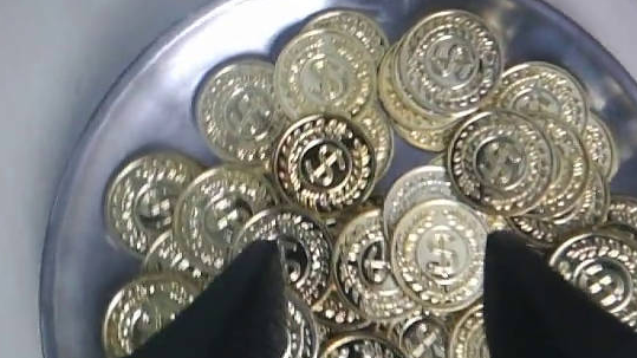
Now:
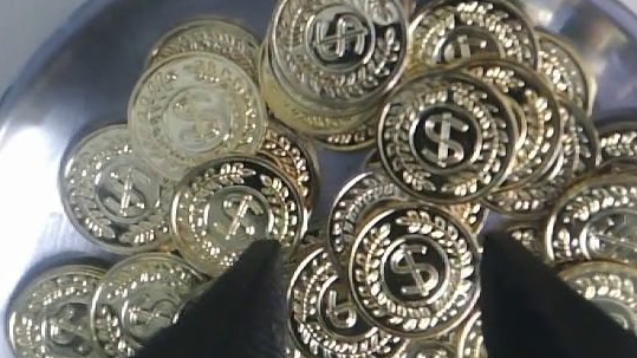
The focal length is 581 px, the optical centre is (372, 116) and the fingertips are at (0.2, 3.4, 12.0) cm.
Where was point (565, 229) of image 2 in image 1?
[565, 261]
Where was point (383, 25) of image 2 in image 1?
[486, 64]
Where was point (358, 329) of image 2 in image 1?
[385, 285]
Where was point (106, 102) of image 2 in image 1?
[265, 42]
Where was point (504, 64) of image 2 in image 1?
[560, 124]
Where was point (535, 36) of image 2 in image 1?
[588, 114]
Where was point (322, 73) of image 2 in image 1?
[429, 82]
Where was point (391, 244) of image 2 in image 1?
[431, 227]
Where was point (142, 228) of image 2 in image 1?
[247, 146]
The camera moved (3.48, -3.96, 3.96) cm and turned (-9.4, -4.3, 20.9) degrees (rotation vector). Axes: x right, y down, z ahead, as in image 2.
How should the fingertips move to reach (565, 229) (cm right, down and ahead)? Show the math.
Same point in image 1: (565, 261)
Lens distortion: small
Corrected for the turn = (565, 261) rotated by (9.4, 4.3, -20.9) degrees = (633, 81)
Parallax in y = 81 - 229 = -148 px
Pixels from centre = 81 - 116 = -35 px
Depth = (focal length × move down - pixels from centre × move ahead) / parallax = (581 × (-3.96) - (-35) × 3.96) / (-148) = (-2300.76 - (-138.6)) / (-148) = -2162.16 / (-148) = 14.6 cm
Right of the camera = (x - centre x) × depth / focal length = (565 - 372) × 14.6 / 581 = 4.8 cm
Down from the camera = (y - centre y) × depth / focal length = (229 - 116) × 14.6 / 581 = 2.8 cm
From the fingertips = (right, down, depth) - fingertips = (4.8, 2.8, 14.6) - (0.2, 3.4, 12.0) = (4.6, -0.6, 2.6) cm
Is that point where the fingertips would close? no
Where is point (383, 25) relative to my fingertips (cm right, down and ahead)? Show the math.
Same point in image 1: (486, 64)
Lens distortion: small
Corrected for the turn = (486, 64) rotated by (9.4, 4.3, -20.9) degrees = (491, -82)
Parallax in x = 491 - 383 = 108 px
Pixels from centre = 491 - 372 = 119 px
Depth = (focal length × move right - pixels from centre × move ahead) / parallax = (581 × 3.48 - 119 × 3.96) / 108 = (2021.88 - 471.24) / 108 = 1550.64 / 108 = 14.4 cm
Right of the camera = (x - centre x) × depth / focal length = (383 - 372) × 14.4 / 581 = 0.3 cm
Down from the camera = (y - centre y) × depth / focal length = (25 - 116) × 14.4 / 581 = -2.3 cm
From the fingertips = (right, down, depth) - fingertips = (0.3, -2.3, 14.4) - (0.2, 3.4, 12.0) = (0.1, -5.7, 2.4) cm
Is that point where the fingertips would close? no
